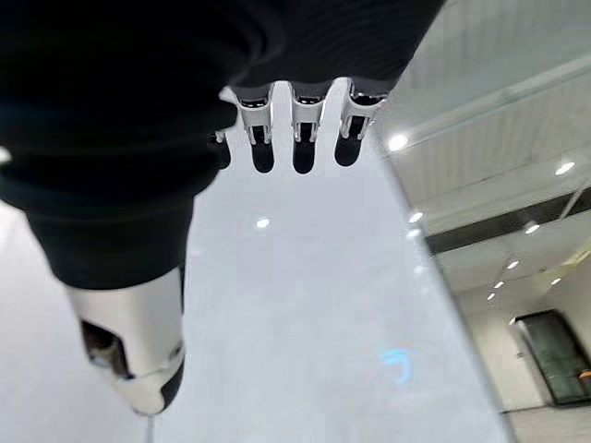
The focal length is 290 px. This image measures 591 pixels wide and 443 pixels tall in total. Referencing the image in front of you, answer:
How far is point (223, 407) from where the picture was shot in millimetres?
526

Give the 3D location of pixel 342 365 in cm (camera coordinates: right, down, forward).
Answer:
(9.9, 20.9, 46.9)

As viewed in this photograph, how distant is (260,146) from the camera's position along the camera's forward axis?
0.548 ft

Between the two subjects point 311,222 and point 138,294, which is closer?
point 138,294

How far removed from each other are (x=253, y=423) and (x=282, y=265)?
28.3 centimetres

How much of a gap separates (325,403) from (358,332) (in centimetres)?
12.0

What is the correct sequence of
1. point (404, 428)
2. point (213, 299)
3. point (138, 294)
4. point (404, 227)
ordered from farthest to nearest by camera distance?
point (213, 299) → point (404, 227) → point (404, 428) → point (138, 294)

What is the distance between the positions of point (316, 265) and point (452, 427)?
0.312m

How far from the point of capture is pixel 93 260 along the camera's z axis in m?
0.062

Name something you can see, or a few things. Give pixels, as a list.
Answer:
- pale wall (323,323)

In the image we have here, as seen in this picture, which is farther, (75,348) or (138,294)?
(75,348)

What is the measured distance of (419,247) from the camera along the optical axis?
1.642 feet

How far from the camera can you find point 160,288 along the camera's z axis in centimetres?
7.4

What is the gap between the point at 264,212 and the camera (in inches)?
27.41

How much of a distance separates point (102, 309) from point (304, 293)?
19.74 inches

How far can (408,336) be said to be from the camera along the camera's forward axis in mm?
446

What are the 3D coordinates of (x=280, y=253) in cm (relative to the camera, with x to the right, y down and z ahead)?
(-0.1, 3.9, 62.2)

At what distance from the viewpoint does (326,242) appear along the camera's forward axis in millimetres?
585
